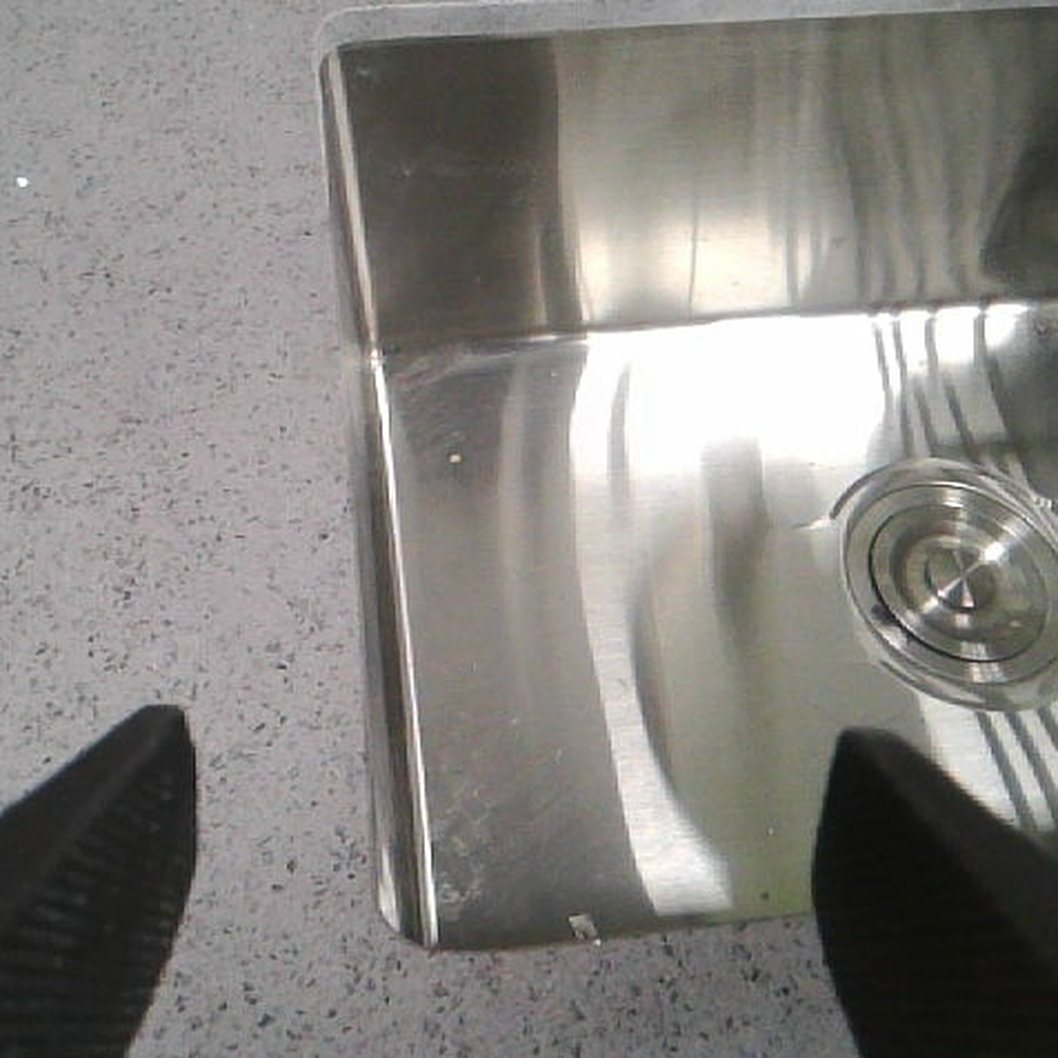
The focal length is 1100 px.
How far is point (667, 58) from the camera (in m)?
0.45
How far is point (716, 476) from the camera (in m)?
0.55
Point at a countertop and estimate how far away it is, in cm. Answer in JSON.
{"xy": [61, 401], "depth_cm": 32.2}
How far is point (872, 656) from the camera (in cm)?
51.5
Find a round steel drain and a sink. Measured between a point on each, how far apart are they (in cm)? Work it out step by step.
Round steel drain: pixel (970, 583), depth ≈ 53.6 cm
Sink: pixel (614, 712), depth ≈ 47.8 cm
Gap across the image ≈ 18.8 cm
Depth gap = 53.6 − 47.8 = 5.8 cm
Total distance = √(gap across the image² + depth gap²) = √(18.8² + 5.8²) = 19.7 cm
